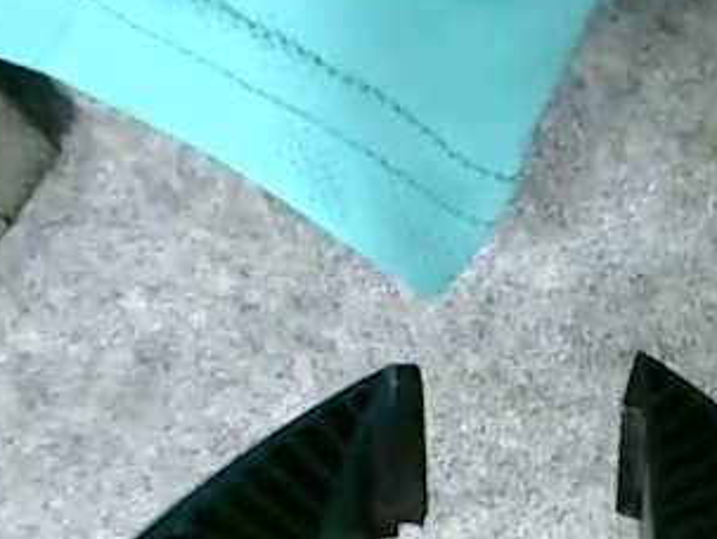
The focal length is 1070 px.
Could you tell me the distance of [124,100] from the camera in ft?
0.458

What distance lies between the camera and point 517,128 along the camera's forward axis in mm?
125

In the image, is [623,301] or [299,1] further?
[623,301]

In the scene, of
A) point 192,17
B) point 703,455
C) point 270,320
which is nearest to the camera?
point 703,455

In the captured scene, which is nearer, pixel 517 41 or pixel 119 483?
pixel 517 41

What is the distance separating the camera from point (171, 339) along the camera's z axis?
16.2cm

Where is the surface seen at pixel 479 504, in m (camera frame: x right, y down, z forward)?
(0.019, 0.037, 0.168)

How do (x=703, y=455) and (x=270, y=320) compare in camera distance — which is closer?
(x=703, y=455)

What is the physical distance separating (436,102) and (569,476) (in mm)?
68

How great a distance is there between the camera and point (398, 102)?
127mm

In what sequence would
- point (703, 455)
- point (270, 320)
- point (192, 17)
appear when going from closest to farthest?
point (703, 455), point (192, 17), point (270, 320)

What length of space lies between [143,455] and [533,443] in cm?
6.0

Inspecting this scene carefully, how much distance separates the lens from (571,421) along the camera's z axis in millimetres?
160

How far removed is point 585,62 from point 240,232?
0.176 ft

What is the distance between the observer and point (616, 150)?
5.64 inches

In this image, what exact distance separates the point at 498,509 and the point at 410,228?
0.188 ft

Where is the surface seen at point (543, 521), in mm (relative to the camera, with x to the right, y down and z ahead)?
(29, 39, 168)

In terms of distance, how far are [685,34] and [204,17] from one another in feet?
0.200

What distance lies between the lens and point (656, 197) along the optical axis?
145 millimetres

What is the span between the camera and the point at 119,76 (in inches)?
5.43

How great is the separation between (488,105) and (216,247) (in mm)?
50

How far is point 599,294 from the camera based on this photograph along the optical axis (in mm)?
152

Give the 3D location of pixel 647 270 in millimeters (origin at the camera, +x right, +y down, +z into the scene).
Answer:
(41, 0, 150)
